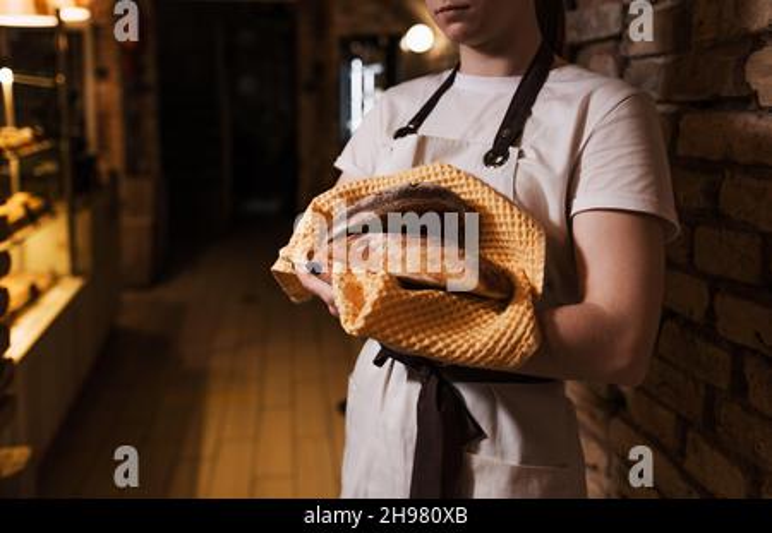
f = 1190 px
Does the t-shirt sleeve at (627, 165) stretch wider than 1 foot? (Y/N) N
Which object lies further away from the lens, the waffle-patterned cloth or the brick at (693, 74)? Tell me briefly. It would be the brick.
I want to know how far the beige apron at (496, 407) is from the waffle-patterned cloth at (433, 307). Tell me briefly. About 0.9 feet.
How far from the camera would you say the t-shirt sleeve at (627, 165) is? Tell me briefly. Roughly 5.2 feet.
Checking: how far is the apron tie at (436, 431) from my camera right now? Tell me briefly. I'd estimate 5.5 feet.
